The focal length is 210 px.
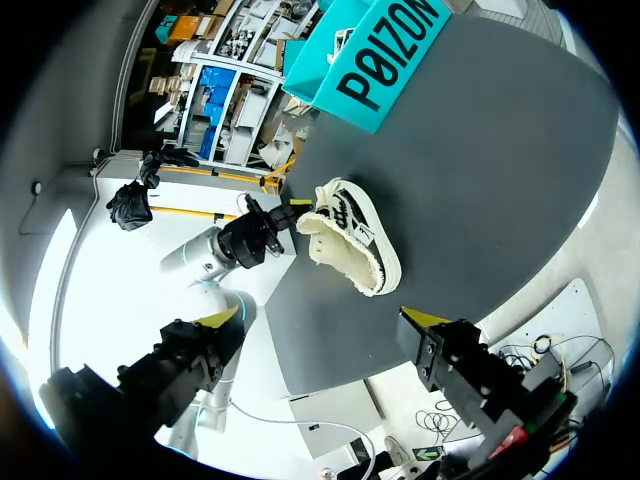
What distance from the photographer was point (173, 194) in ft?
6.257

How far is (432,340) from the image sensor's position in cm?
6.6

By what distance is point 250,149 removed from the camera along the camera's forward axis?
7.600ft

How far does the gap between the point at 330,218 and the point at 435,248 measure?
17.1 centimetres

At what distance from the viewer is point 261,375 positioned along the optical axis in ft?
4.253

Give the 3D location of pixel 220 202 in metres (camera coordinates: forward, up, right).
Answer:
(2.179, 0.405, -1.147)

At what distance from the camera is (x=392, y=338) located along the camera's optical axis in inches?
12.69

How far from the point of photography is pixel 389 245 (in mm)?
342

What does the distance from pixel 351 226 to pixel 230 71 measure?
2.191 m

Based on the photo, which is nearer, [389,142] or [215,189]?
[389,142]

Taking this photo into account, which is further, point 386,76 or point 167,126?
point 167,126

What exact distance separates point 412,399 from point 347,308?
110.0cm

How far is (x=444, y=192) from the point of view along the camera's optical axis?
27.0cm

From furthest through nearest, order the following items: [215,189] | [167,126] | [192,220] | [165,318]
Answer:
[167,126] → [215,189] → [192,220] → [165,318]

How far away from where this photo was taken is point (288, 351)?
0.649m

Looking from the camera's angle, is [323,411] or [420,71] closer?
[420,71]

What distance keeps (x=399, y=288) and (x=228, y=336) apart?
0.299m

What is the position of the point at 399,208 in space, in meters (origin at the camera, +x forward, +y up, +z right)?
(0.341, 0.051, 0.134)

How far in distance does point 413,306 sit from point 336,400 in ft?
3.916

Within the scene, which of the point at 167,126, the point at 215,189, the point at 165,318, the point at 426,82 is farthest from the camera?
the point at 167,126

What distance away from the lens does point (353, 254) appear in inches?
14.85

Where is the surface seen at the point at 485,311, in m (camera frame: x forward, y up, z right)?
(0.200, -0.096, 0.214)

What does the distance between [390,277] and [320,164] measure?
1.280ft
